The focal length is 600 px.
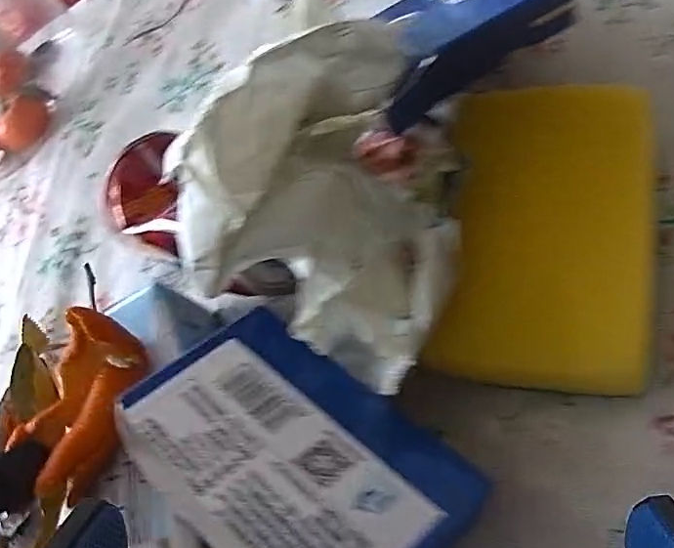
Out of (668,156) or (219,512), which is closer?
(219,512)

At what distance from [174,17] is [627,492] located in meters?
0.34

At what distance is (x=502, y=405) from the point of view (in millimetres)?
164

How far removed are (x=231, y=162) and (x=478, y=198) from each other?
2.66 inches

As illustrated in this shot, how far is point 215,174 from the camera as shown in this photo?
126 mm

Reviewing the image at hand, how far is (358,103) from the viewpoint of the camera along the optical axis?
14.4cm

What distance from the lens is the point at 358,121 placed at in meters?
0.14

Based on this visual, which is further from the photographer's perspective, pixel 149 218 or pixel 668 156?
pixel 149 218

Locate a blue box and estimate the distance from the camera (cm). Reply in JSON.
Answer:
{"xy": [297, 485], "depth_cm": 13.6}

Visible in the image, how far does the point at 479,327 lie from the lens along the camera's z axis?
0.15 meters

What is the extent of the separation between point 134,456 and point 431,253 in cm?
9.6

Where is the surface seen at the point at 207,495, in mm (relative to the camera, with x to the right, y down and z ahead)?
(-31, 52, 133)

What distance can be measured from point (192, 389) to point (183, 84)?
0.20 metres

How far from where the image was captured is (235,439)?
0.14m

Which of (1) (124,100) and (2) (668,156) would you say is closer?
(2) (668,156)

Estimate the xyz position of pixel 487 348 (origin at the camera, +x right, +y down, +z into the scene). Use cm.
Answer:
(3.7, 1.8, 14.4)

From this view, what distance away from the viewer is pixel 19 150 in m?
0.34

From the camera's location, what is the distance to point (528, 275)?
0.473 feet
